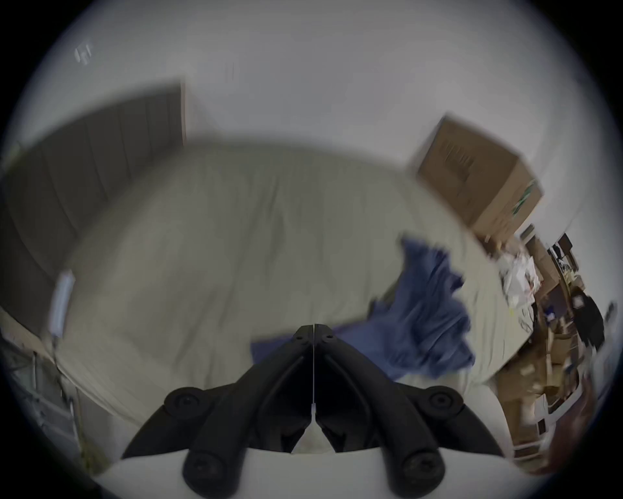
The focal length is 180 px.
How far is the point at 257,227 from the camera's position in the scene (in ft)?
1.18

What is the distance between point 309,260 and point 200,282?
19.7cm

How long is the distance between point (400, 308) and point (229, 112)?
44.01 inches

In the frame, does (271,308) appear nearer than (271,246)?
Yes

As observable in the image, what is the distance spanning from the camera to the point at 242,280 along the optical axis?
0.28 metres

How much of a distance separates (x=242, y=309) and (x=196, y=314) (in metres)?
0.07

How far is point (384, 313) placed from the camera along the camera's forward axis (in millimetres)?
297

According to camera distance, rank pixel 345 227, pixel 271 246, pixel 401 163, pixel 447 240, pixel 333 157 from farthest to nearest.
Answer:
pixel 401 163, pixel 333 157, pixel 447 240, pixel 345 227, pixel 271 246

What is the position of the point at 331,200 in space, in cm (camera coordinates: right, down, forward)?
(5.4, -13.2, 48.1)

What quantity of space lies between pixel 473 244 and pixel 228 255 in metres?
0.91

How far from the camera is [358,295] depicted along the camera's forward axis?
0.32 metres

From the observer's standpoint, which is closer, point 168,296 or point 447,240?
point 168,296

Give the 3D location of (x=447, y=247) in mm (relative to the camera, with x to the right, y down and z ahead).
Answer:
(451, -9, 508)

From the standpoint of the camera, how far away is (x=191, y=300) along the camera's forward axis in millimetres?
239

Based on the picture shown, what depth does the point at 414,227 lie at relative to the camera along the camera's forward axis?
0.51 metres

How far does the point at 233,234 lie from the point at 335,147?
700 mm

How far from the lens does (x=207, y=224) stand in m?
0.34

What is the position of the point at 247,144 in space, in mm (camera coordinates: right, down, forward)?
(-250, -410, 615)

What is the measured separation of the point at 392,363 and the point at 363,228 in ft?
1.02

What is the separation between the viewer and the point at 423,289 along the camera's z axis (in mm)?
340

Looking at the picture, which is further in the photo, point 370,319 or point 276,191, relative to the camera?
point 276,191

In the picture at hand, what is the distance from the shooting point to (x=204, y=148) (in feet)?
1.80

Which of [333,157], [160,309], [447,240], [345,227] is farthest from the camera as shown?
[333,157]
